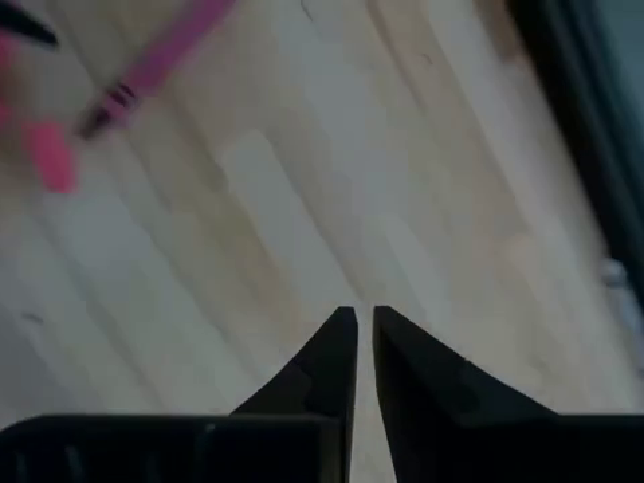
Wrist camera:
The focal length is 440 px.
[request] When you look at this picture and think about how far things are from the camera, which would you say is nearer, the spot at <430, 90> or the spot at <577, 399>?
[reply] spot at <430, 90>
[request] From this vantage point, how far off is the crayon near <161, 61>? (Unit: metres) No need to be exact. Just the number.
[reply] 0.17
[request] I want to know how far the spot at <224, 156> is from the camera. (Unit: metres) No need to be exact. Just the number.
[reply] 0.18
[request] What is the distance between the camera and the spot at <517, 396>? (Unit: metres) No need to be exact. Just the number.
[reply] 0.06
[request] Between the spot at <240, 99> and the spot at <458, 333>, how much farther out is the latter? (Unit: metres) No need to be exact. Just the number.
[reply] 0.03
